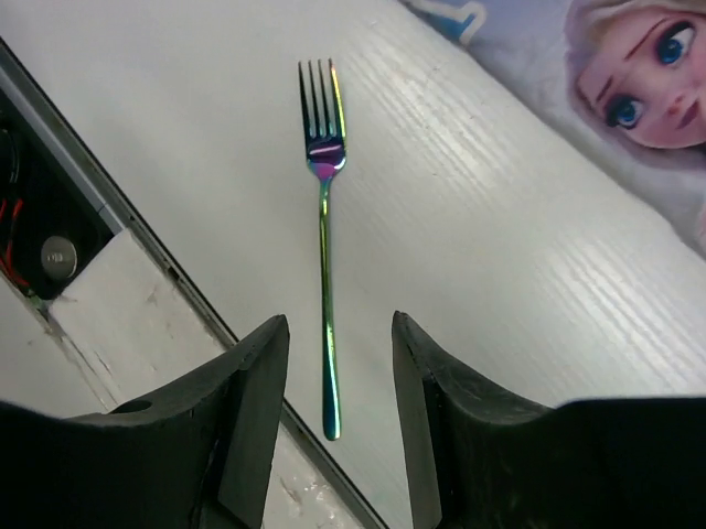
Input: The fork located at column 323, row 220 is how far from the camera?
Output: 24.9 centimeters
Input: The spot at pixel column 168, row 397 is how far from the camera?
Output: 8.0 centimeters
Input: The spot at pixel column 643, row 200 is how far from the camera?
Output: 21.1 centimeters
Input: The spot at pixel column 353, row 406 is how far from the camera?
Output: 25.3 centimeters
